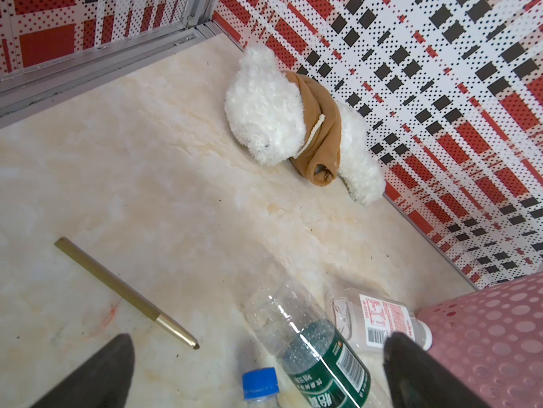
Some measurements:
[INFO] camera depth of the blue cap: 22 centimeters
